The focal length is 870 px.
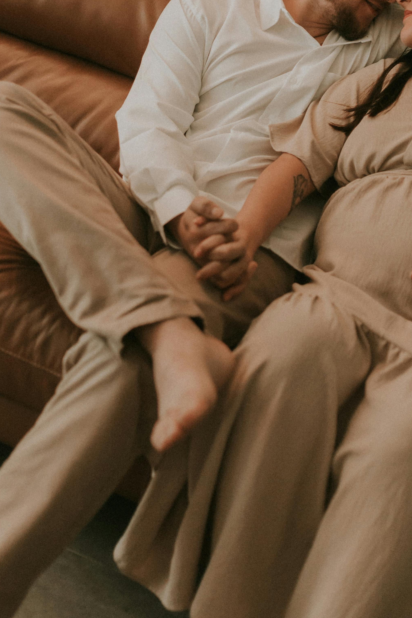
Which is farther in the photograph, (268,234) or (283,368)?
(268,234)

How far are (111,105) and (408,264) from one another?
0.78 metres

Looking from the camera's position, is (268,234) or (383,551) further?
(268,234)

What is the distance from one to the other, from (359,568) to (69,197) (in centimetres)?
60

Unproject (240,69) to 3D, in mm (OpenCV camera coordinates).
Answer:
(64, -448, 1598)

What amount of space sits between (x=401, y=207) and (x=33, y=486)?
69 cm

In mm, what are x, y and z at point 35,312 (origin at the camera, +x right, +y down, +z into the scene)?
(-249, 3, 1283)

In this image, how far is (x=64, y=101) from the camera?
1.82m

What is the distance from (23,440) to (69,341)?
0.21m

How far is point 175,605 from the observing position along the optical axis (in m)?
1.15

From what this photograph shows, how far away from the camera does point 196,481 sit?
1.12m

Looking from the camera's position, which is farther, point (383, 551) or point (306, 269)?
point (306, 269)

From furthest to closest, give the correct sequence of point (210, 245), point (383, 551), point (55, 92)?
point (55, 92), point (210, 245), point (383, 551)

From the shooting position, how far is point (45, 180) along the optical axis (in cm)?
120

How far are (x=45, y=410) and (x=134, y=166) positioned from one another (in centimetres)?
49

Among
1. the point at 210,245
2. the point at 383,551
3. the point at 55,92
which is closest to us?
the point at 383,551

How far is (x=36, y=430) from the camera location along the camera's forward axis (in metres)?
1.10

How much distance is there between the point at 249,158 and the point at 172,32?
285 mm

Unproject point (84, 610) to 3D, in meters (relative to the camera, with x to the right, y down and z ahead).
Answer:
(-0.18, 0.44, 1.32)

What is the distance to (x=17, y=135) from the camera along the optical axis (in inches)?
48.2

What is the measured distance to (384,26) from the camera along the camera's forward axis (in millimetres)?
1610

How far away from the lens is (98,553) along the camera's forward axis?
4.74 ft

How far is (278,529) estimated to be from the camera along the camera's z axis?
110cm
